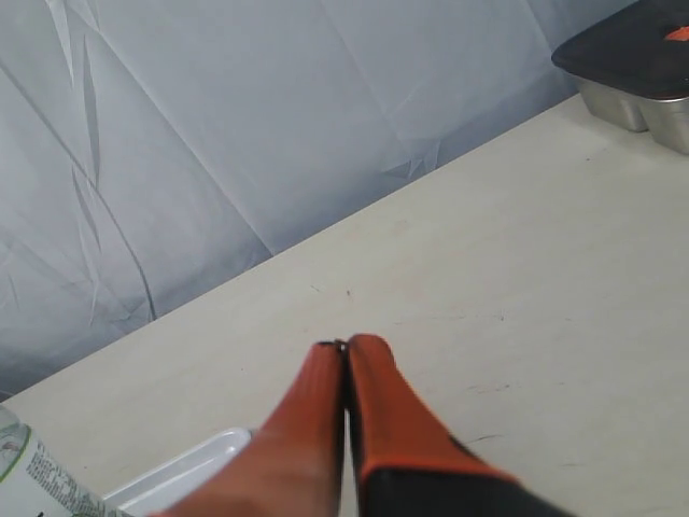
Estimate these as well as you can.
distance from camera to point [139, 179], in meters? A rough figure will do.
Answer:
0.72
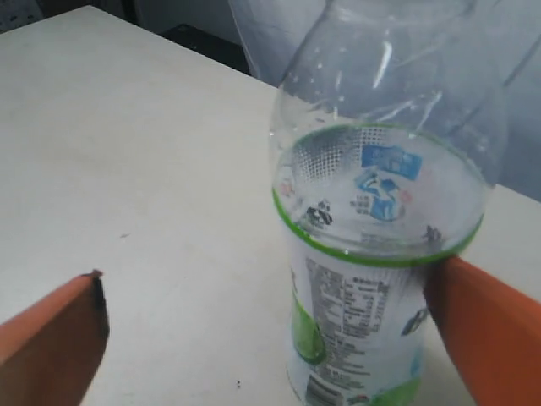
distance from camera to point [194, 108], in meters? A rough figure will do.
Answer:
0.44
